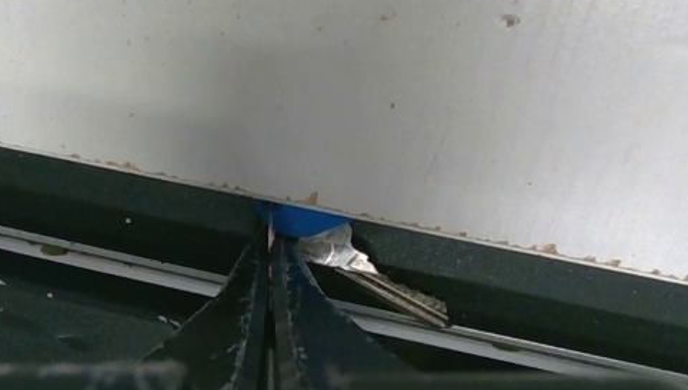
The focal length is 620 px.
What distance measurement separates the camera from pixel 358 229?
0.475 ft

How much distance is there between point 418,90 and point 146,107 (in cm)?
5.0

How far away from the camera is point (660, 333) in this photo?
153 millimetres

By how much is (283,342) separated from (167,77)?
0.053 metres

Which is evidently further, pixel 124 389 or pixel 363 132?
pixel 363 132

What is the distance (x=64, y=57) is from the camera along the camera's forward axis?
0.109m

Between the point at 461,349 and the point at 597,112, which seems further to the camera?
the point at 461,349

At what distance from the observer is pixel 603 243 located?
11.7 cm

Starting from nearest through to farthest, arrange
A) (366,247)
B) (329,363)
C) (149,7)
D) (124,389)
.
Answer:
(124,389)
(329,363)
(149,7)
(366,247)

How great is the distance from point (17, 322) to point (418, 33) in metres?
0.119

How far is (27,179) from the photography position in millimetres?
149

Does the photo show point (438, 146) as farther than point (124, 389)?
Yes

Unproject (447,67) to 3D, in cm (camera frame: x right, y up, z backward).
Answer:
(1.7, 2.1, -10.5)

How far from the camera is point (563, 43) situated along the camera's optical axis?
101 millimetres

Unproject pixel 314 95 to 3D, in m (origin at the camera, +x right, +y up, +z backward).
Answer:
(-0.005, 0.018, -0.109)

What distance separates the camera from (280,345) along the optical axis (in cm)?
8.6

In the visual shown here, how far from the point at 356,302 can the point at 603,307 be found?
0.189 ft

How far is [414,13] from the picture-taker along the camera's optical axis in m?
0.101

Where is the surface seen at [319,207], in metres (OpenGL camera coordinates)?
(-0.005, -0.002, -0.119)

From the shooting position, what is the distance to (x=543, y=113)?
107 millimetres

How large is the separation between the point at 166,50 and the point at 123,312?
6.8 centimetres

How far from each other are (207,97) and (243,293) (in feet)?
0.118

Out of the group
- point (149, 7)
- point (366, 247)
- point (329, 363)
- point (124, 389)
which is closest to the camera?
point (124, 389)
